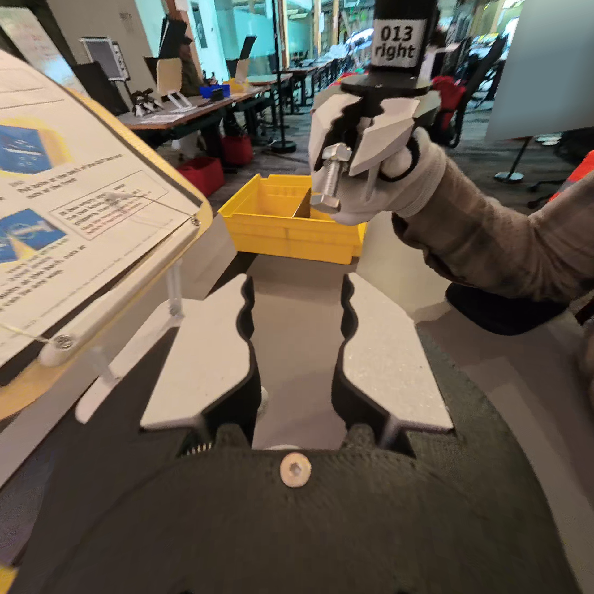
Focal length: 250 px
<question>What's the z-distance of the bolt near (331, 176) from the camera?</question>
<answer>14.5 cm</answer>
<question>the depth at the hex nut near (324, 200)?</question>
<answer>14.1 cm</answer>
<question>The grey table near (295, 337) farther than the tilted wooden board near (22, 398) by?</question>
<answer>21.9 cm</answer>
<question>Depth comparison between the yellow bin near (289, 238) and the point at (79, 409): which is farther?</question>
<answer>the yellow bin near (289, 238)</answer>
<question>What's the depth of the point at (444, 286) in this frame?</question>
<answer>46.0 cm</answer>
<question>what depth is the point at (585, 444) at</question>
<answer>27.5 cm</answer>
<question>Find the distance between the point at (25, 267) and the camera.</question>
<answer>20.8 cm</answer>
